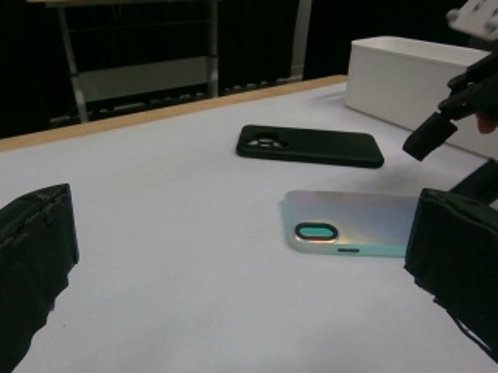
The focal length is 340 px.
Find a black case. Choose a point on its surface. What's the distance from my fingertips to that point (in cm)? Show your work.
Where the fingertips would meet: at (240, 193), depth ~ 11.2 cm
Black case: at (322, 146), depth ~ 39.4 cm
Forward = object depth - fingertip depth = 39.4 - 11.2 = 28.2 cm
Right of the fingertips ~ 12.1 cm
Down from the fingertips ~ -4.9 cm
Total distance = sqrt(forward**2 + right**2 + down**2) = sqrt(28.2**2 + 12.1**2 + (-4.9)**2) = 31.1 cm
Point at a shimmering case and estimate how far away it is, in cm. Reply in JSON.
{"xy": [341, 223], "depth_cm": 28.5}
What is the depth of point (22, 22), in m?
1.393
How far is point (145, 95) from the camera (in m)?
2.169
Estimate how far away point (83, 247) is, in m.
0.267
